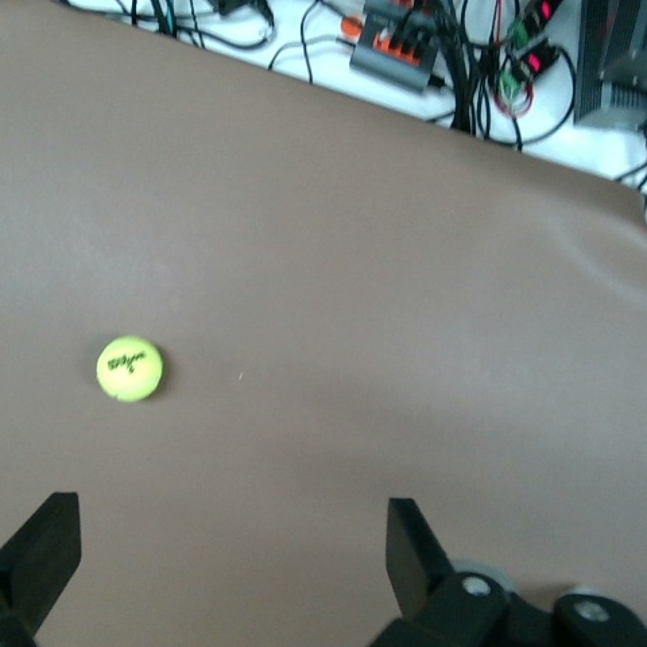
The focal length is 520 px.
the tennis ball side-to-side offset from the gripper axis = 133 millimetres left
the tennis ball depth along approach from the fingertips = 380 millimetres
